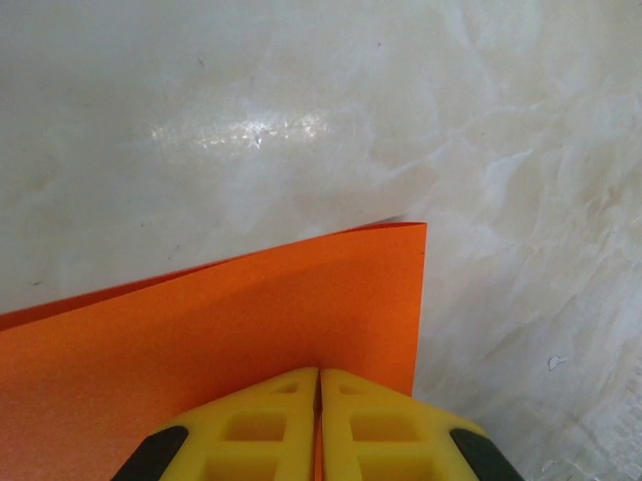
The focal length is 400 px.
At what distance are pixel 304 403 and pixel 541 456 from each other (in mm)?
181

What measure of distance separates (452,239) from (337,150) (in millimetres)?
46

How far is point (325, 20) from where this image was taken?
6.9 centimetres

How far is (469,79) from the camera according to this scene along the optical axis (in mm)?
92

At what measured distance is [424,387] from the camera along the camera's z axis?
0.119m

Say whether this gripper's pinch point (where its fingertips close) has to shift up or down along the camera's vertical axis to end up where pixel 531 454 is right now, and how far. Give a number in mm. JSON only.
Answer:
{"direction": "down", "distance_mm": 65}

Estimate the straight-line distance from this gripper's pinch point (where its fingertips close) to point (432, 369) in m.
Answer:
0.043

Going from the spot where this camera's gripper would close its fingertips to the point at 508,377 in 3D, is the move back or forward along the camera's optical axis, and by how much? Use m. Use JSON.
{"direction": "forward", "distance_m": 0.053}

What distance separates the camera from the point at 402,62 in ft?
0.264

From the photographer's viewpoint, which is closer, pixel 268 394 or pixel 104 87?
pixel 104 87

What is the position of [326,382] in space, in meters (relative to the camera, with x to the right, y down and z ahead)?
(0.003, 0.029, 0.082)

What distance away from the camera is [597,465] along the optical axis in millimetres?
250

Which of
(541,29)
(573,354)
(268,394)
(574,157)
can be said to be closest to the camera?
(268,394)

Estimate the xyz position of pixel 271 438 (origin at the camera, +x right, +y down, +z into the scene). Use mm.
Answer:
(-8, 36, 73)

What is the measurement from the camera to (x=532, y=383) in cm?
16.1

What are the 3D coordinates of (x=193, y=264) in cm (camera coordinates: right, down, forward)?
(-2.1, 0.4, 6.9)

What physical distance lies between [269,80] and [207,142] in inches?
0.60

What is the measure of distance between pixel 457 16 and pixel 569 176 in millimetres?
74

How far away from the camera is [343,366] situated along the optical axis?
9.7 cm

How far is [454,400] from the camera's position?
0.131m

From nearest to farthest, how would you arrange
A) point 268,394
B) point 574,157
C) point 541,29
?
point 268,394
point 541,29
point 574,157

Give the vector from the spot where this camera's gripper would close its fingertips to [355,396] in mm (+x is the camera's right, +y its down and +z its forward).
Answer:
(7, -5, -18)

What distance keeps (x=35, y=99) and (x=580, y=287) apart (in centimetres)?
18.4

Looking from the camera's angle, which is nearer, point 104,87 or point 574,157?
point 104,87

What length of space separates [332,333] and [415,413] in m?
0.027

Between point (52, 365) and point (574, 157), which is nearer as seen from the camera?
point (52, 365)

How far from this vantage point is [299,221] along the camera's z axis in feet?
0.257
